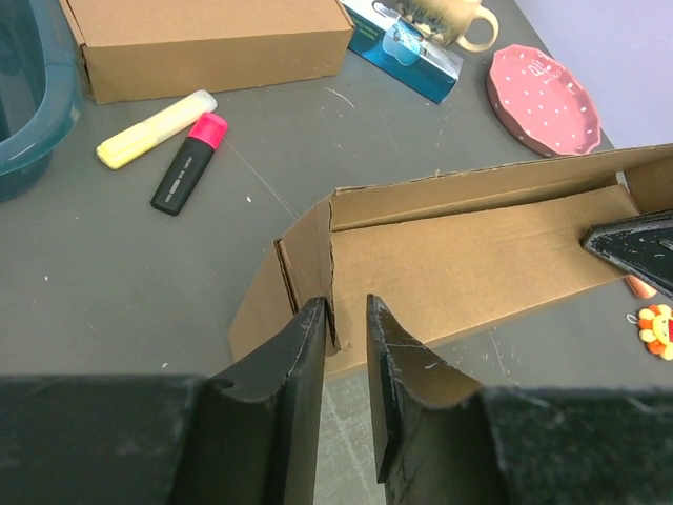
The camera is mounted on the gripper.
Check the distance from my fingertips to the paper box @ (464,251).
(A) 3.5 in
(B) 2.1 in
A

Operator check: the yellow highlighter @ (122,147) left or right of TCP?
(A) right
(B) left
B

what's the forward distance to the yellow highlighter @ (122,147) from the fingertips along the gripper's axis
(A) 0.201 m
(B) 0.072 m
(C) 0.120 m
A

